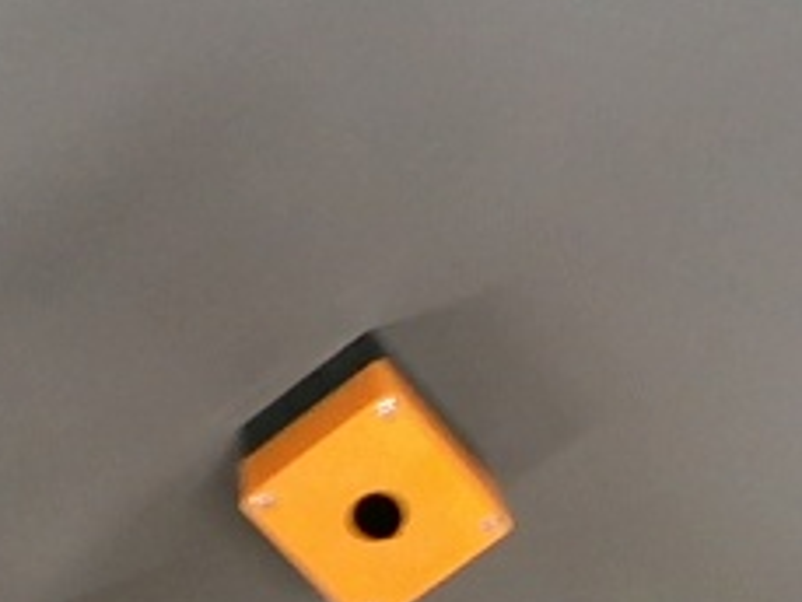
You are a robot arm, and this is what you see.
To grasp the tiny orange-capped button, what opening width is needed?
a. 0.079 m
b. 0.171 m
a. 0.079 m
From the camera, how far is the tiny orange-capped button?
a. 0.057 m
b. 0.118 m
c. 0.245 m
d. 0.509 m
d. 0.509 m
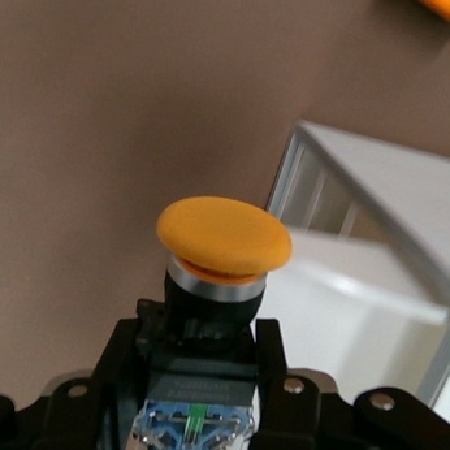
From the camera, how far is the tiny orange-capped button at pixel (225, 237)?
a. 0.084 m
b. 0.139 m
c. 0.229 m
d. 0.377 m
b. 0.139 m
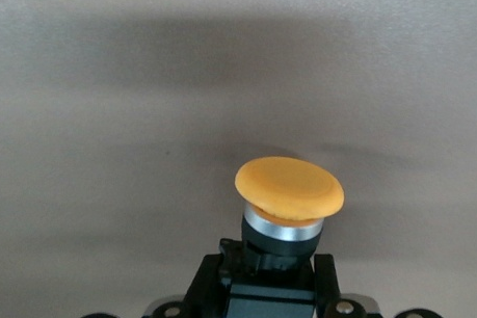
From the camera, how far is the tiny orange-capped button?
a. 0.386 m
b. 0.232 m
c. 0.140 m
c. 0.140 m
